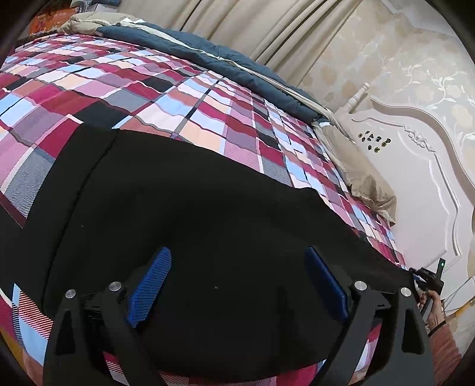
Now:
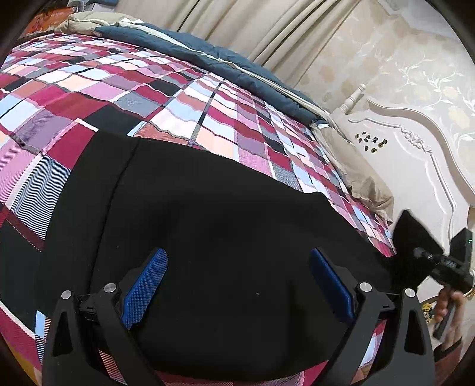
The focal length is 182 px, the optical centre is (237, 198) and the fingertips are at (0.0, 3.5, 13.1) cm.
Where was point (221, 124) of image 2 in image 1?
[212, 118]
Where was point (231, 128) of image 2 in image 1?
[221, 123]
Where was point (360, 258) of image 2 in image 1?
[355, 257]
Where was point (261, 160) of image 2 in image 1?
[250, 154]
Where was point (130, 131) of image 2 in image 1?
[115, 125]
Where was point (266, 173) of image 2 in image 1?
[253, 167]
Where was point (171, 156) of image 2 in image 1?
[150, 147]
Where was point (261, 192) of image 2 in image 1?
[249, 187]
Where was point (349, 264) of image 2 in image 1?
[343, 262]
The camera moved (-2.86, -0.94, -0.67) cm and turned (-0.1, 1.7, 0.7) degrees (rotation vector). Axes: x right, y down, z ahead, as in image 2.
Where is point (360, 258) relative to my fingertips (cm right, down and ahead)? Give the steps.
Match in image 1: (355, 257)
Lens distortion: too large to triangulate
Depth by eye ≈ 20.5 cm
Right of the camera ≈ 17.4 cm
Down from the camera ≈ 8.5 cm
From the fingertips = (right, down, depth) - fingertips = (17.4, 8.5, 20.5) - (0.0, 3.5, 13.1) = (17.4, 5.0, 7.4) cm
Between the fingers? no
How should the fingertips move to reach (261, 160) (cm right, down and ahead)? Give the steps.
Match in image 1: (250, 154)
Lens distortion: small
With the camera's turn undone = (250, 154) rotated by (0.1, -1.7, -0.7) degrees = (244, 154)
Parallax in x = 244 - 261 = -17 px
Pixels from centre = 244 - 237 = 7 px
Depth = (focal length * move right - pixels from centre * move ahead) / parallax = (182 * (-2.86) - 7 * (-0.67)) / (-17) = (-520.52 - (-4.69)) / (-17) = -515.83 / (-17) = 30.3 cm
Right of the camera ≈ 4.2 cm
Down from the camera ≈ -6.6 cm
From the fingertips = (right, down, depth) - fingertips = (4.2, -6.6, 30.3) - (0.0, 3.5, 13.1) = (4.2, -10.1, 17.2) cm
Between the fingers? no
